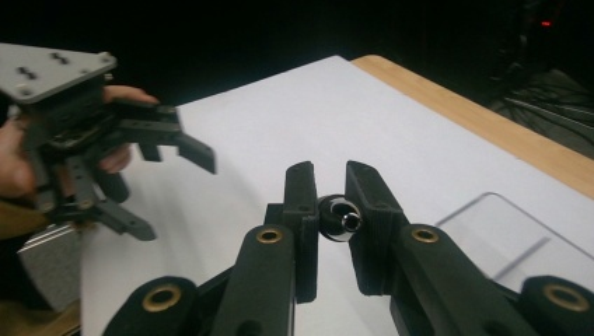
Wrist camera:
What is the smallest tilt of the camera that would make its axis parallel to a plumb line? 46°
